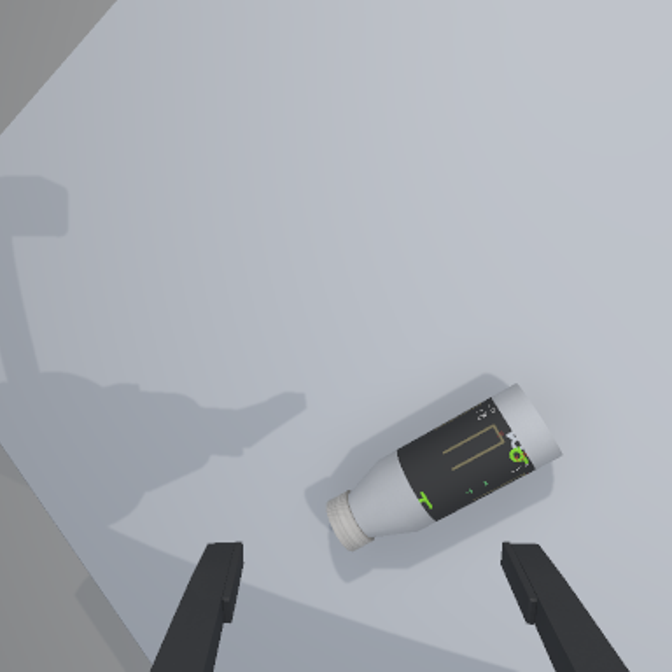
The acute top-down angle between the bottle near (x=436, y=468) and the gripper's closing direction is 30°.
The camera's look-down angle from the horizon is 76°.
